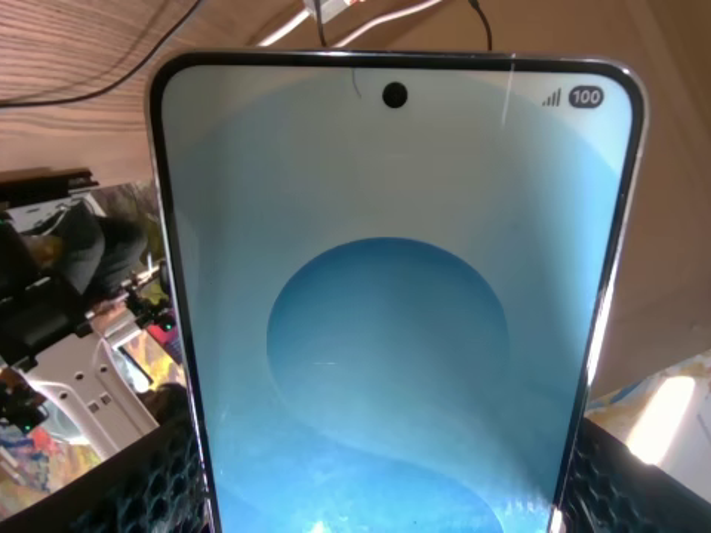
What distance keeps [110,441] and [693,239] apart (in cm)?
87.7

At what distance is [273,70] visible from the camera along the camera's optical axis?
0.069 m

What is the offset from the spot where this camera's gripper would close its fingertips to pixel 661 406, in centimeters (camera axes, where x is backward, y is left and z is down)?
(-232.8, -161.8, 70.9)

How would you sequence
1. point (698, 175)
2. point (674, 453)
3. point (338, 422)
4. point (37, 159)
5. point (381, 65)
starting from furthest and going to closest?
point (674, 453), point (698, 175), point (37, 159), point (338, 422), point (381, 65)

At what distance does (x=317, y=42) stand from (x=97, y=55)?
30.8cm

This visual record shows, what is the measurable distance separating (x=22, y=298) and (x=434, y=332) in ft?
1.569

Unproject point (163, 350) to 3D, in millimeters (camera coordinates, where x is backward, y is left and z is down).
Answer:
(-2476, 962, 422)

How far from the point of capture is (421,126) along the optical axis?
7.0 centimetres

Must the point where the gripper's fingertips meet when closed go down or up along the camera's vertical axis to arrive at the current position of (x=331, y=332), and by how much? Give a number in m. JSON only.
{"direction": "up", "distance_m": 0.023}

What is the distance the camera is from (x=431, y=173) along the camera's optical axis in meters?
0.072

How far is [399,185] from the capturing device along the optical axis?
7.3 centimetres

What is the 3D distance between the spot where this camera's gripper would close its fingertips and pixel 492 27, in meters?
0.832

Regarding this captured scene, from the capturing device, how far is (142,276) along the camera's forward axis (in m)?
1.993

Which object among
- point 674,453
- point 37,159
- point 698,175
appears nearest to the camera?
point 37,159

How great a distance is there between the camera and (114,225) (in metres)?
1.612

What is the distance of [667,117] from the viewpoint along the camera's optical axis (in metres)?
0.732

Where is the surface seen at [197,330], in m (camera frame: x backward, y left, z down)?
(-0.083, 0.026, 0.011)

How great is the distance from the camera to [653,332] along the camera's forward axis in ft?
2.766

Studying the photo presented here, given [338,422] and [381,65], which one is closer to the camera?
[381,65]

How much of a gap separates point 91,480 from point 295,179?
5.0 centimetres

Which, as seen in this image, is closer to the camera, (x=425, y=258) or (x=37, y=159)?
(x=425, y=258)

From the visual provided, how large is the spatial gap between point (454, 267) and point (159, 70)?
0.171 ft

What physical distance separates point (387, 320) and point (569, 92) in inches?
1.75

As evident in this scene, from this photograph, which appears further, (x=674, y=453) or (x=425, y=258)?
(x=674, y=453)

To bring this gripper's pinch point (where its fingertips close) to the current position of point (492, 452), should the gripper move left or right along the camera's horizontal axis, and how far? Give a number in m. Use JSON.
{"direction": "right", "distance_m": 0.020}

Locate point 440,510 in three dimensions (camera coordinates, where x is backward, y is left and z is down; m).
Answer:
(-0.093, -0.017, 0.048)

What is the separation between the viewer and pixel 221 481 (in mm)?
92
